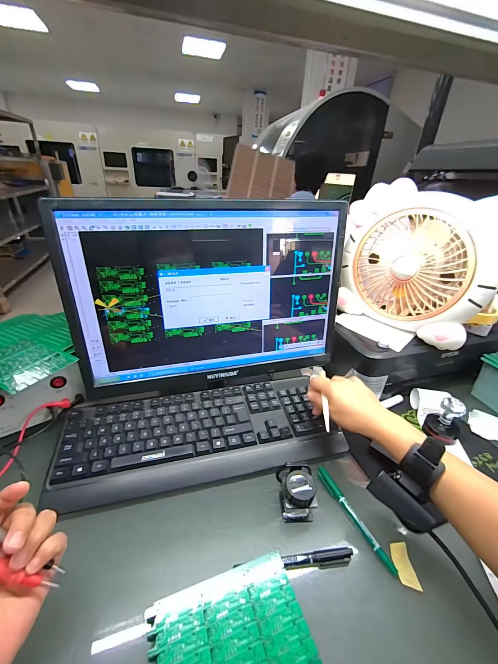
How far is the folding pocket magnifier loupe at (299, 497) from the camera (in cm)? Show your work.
Opposite edges: (294, 464), (302, 522)
Actual size across the line of sight ≈ 7.9 cm
Apparent size = √((302 − 294)² + (522 − 464)²) = 59 px
Focal length ≈ 280 px
Distance from the camera = focal length × actual size / apparent size = 280 × 7.9 / 59 = 37.5 cm
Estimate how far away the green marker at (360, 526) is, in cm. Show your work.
Opposite edges: (318, 469), (396, 576)
Actual size across the line of sight ≈ 17.5 cm
Apparent size = √((396 − 318)² + (576 − 469)²) = 132 px
Distance from the camera = focal length × actual size / apparent size = 280 × 17.5 / 132 = 37.1 cm
